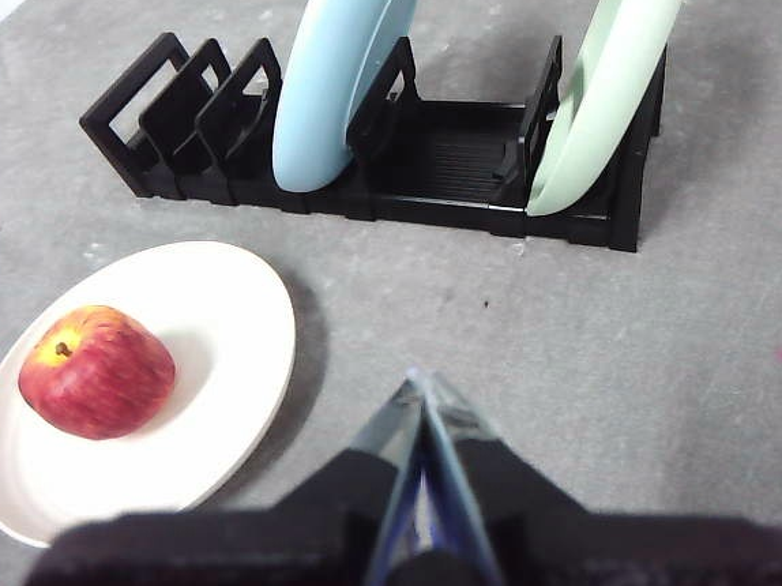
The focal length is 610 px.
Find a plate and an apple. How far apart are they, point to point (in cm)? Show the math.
Plate: at (210, 316), depth ~ 41.1 cm
Apple: at (97, 371), depth ~ 32.2 cm
Gap across the image ~ 3.6 cm
Depth gap = 41.1 - 32.2 = 8.9 cm
Distance = sqrt(gap across the image**2 + depth gap**2) = sqrt(3.6**2 + 8.9**2) = 9.6 cm
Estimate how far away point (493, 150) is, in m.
0.451
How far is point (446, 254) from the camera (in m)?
0.406
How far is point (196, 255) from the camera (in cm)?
42.2
